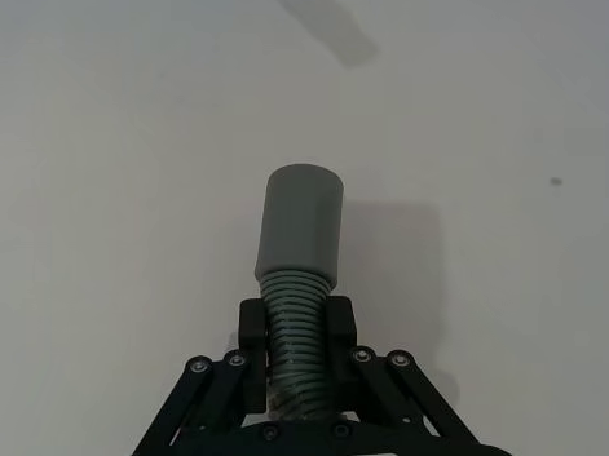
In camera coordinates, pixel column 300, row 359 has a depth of 16 cm.
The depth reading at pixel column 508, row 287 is 19 cm.
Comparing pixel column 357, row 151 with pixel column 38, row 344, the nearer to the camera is pixel column 38, row 344.
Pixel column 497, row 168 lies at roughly 22 cm from the camera.
